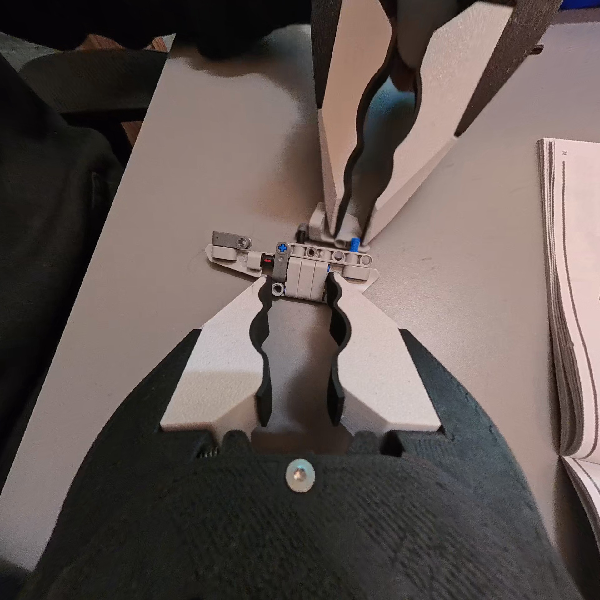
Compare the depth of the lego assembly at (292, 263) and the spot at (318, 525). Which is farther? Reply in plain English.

Looking at the lego assembly at (292, 263) and the spot at (318, 525), the one further back is the lego assembly at (292, 263).

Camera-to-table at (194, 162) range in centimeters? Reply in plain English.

The z-distance from the camera to the table at (194, 162) is 19.3 cm.

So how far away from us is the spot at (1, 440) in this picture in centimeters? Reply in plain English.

The spot at (1, 440) lies at roughly 14.9 cm from the camera.

